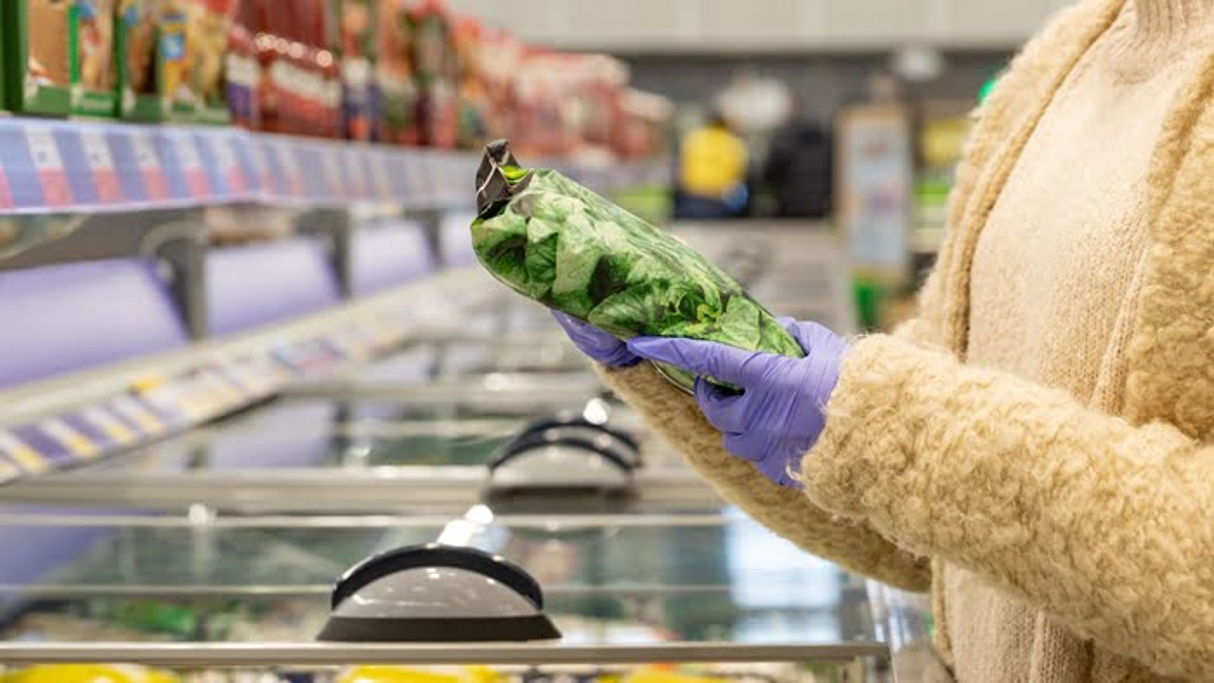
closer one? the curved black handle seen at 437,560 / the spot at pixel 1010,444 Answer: the spot at pixel 1010,444
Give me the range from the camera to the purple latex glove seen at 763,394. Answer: approx. 4.6 ft
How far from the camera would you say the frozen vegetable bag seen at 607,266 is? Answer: approx. 4.7 ft
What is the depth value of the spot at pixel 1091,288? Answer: approx. 4.7 ft
